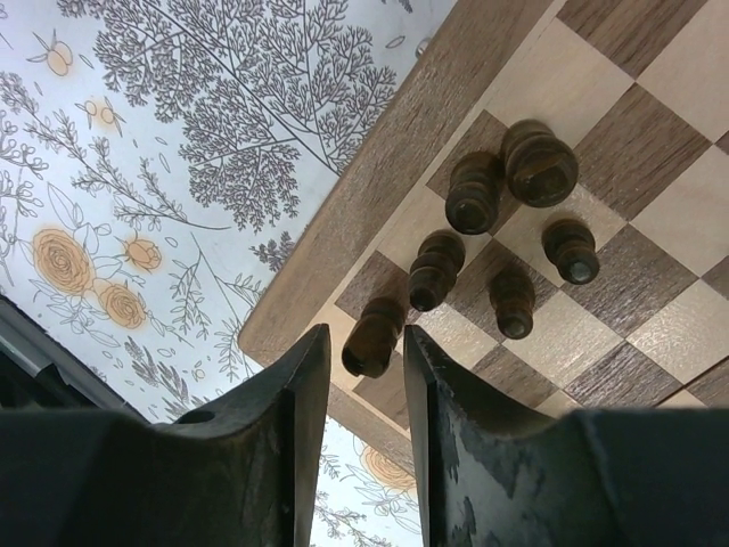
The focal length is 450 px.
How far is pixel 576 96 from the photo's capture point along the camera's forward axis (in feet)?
0.437

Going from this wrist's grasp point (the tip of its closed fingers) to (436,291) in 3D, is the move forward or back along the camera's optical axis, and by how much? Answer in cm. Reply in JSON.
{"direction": "back", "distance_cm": 2.3}

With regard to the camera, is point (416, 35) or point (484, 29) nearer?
point (484, 29)

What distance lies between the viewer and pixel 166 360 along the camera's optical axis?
0.255 meters

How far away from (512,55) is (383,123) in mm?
45

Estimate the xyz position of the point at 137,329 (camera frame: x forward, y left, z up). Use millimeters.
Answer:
(251, 131, -29)

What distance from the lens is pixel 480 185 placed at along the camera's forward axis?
0.359 ft

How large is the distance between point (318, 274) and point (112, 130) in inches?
4.81

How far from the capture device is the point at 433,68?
0.461 feet

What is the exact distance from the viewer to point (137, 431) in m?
0.039

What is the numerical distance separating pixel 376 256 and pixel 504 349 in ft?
0.199

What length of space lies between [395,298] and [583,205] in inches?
2.91

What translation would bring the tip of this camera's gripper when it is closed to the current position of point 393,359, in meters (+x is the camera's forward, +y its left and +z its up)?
(0.037, -0.012, -0.014)

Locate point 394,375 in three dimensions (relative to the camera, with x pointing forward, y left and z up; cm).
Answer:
(18.9, -1.1, -4.1)

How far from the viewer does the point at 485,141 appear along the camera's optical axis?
14.5cm

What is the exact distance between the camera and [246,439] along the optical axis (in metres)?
0.061

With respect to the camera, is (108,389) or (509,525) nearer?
(509,525)

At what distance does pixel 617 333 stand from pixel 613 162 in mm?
61

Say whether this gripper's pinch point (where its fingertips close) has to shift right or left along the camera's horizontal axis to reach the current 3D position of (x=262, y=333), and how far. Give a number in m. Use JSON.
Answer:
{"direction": "left", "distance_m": 0.046}

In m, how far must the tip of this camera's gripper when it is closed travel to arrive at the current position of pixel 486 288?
0.050

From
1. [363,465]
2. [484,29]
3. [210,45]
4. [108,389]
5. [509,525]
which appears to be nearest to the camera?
[509,525]

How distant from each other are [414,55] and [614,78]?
0.069 metres

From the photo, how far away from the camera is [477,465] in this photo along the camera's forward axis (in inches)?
2.23

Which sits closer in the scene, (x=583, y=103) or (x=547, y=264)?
(x=583, y=103)

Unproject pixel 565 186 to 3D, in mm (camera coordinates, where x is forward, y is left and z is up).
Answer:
(95, -42, 20)

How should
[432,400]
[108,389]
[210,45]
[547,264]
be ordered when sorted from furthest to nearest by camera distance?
[108,389], [210,45], [547,264], [432,400]

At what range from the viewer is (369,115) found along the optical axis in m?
0.175
